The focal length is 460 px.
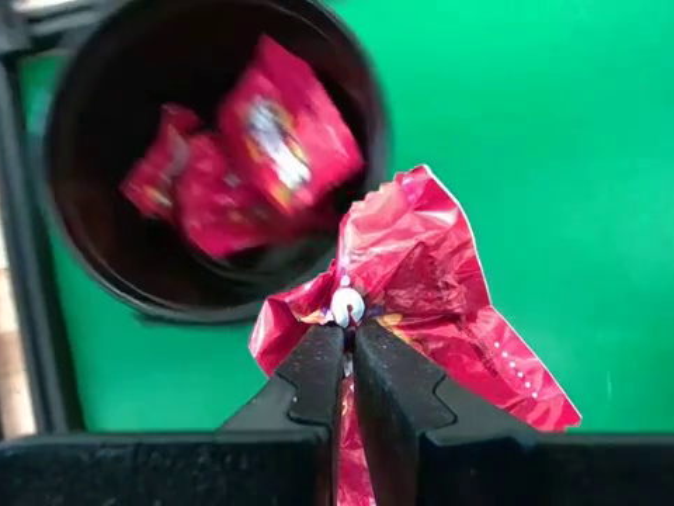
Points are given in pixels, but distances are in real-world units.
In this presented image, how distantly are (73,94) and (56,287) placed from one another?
0.490ft

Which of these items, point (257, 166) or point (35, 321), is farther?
point (35, 321)

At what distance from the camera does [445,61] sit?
0.308 meters

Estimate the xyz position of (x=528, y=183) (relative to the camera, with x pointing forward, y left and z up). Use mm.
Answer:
(302, -123, 45)

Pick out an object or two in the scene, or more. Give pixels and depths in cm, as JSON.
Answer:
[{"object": "red packet", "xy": [416, 304], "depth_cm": 11.1}, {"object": "black bowl", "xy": [77, 167], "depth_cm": 19.8}]

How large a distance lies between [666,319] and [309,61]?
0.881 ft

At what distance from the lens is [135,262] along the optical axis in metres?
0.210

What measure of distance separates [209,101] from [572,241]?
0.241 metres

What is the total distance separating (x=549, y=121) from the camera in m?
0.306

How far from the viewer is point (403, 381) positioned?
0.240 feet

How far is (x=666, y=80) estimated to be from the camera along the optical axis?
310mm

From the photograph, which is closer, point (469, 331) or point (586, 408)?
point (469, 331)

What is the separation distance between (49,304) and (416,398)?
0.285 metres

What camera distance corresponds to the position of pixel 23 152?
284mm

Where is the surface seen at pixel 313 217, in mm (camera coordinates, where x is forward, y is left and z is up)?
(240, 13, 19)

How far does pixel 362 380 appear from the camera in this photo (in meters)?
0.089

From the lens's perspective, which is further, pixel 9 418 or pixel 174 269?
pixel 9 418

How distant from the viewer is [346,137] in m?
0.213
